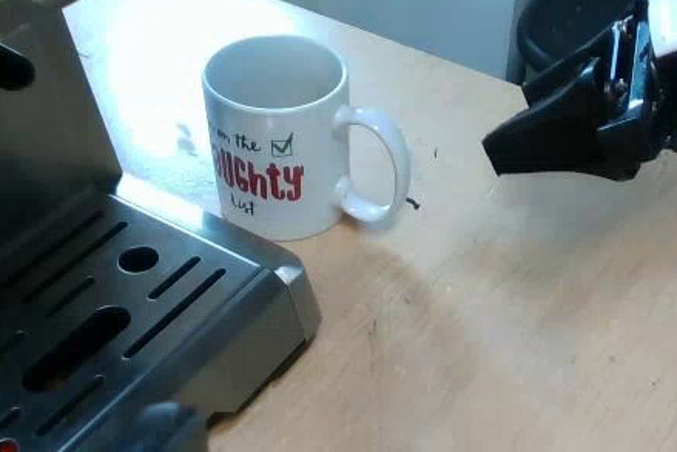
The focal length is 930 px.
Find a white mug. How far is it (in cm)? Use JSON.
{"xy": [281, 114], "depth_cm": 49.3}
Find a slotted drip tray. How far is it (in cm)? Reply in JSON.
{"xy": [79, 313], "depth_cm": 42.7}
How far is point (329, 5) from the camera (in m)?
1.542
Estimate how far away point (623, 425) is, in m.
0.471
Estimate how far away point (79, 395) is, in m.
0.394
